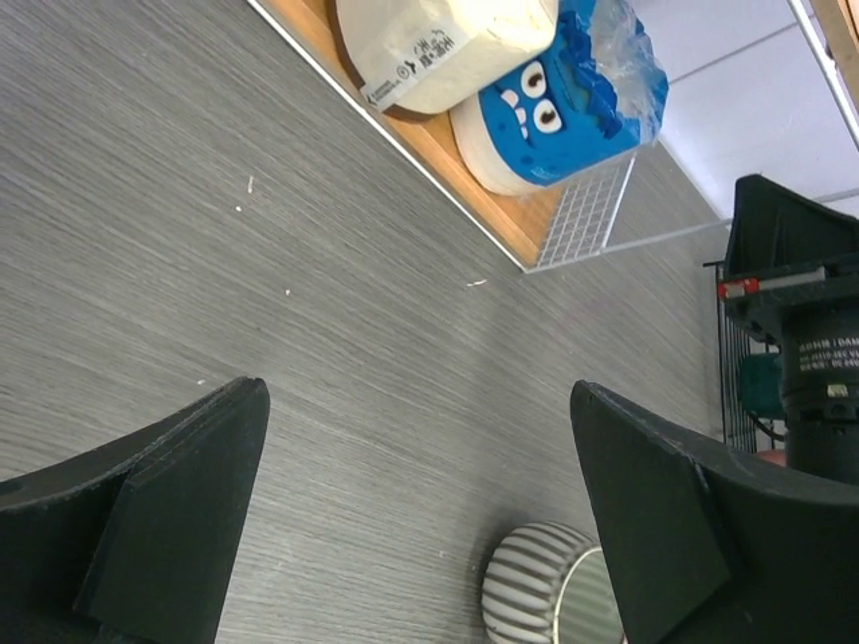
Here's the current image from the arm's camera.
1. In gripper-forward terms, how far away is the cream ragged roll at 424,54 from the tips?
I'd say 231 mm.
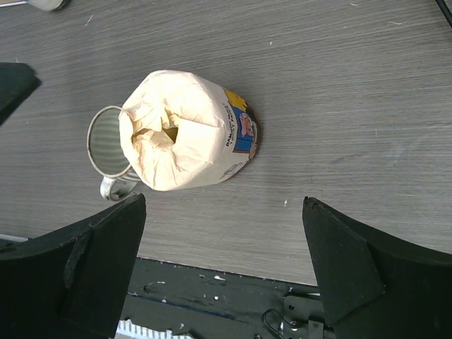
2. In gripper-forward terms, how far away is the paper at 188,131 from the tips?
I'd say 98 mm.
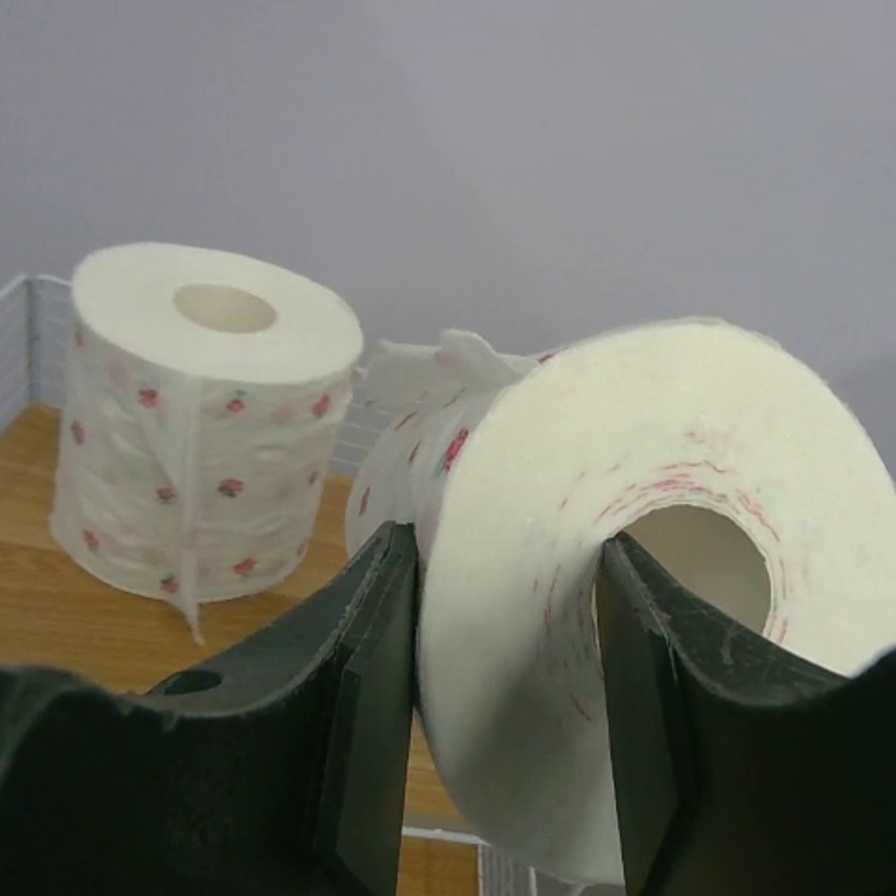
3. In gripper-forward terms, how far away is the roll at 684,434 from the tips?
I'd say 6 mm.
